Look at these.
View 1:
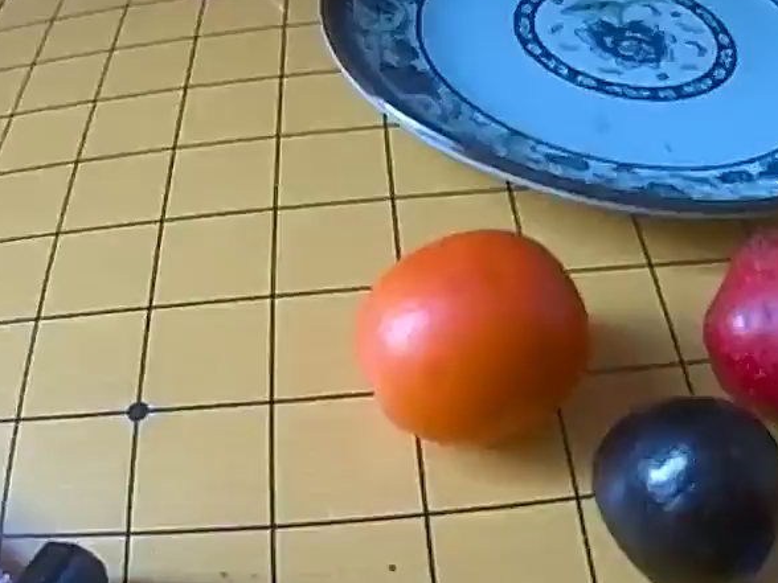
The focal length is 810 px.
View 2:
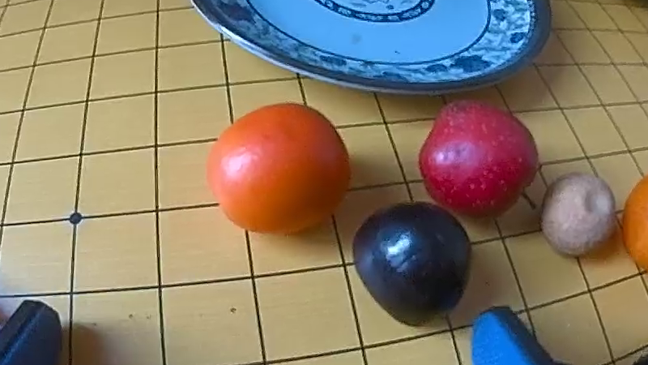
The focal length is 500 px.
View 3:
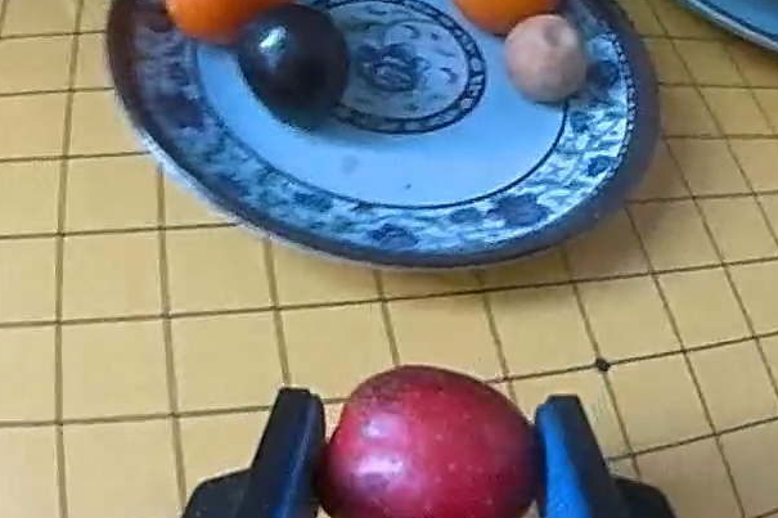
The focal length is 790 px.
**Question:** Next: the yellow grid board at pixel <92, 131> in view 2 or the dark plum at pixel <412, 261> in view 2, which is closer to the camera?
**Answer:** dark plum

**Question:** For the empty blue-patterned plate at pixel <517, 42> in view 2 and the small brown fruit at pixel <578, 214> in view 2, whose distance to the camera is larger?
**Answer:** empty blue-patterned plate

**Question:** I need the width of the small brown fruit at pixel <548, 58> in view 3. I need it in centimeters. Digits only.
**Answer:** 2.2

